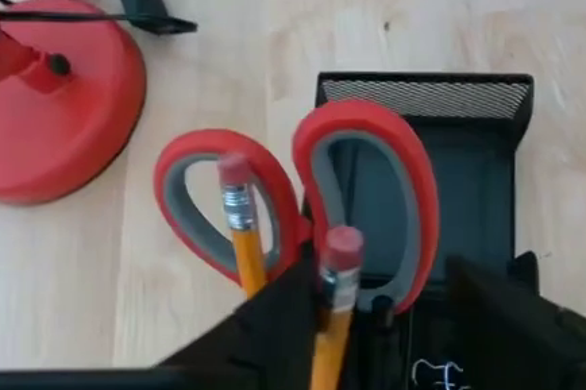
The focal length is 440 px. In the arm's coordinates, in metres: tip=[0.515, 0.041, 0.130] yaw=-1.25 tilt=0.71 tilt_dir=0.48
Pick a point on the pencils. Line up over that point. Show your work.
Pencils: pixel (245, 238)
Where the gripper would land: (377, 269)
Error right in the image: about -0.029 m
Error up in the image: about 0.005 m
Image right, in the arm's axes = (cos(yaw), sin(yaw)) = (cos(-1.25), sin(-1.25)) = (0.315, -0.949)
Image up, in the arm's axes = (-sin(yaw), cos(yaw)) = (0.949, 0.315)
Move = error right * image right + error up * image up = -0.029 * (0.315, -0.949) + 0.005 * (0.949, 0.315) = (-0.004, 0.029) m
Goal = tip + move = (0.515, 0.041) + (-0.004, 0.029) = (0.511, 0.070) m
Distance to move = sqrt((-0.004)^2 + 0.029^2) = 0.029 m
Already lined up (within 0.02 m)? 0.029 >= 0.02, so no
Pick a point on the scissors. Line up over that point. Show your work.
Scissors: pixel (361, 203)
Where the gripper would land: (377, 269)
Error right in the image: about -0.014 m
Error up in the image: about 0.060 m
Image right, in the arm's axes = (cos(yaw), sin(yaw)) = (cos(-1.25), sin(-1.25)) = (0.315, -0.949)
Image up, in the arm's axes = (-sin(yaw), cos(yaw)) = (0.949, 0.315)
Move = error right * image right + error up * image up = -0.014 * (0.315, -0.949) + 0.060 * (0.949, 0.315) = (0.053, 0.032) m
Goal = tip + move = (0.515, 0.041) + (0.053, 0.032) = (0.568, 0.073) m
Distance to move = sqrt(0.053^2 + 0.032^2) = 0.062 m
Already lined up (within 0.02 m)? 0.062 >= 0.02, so no
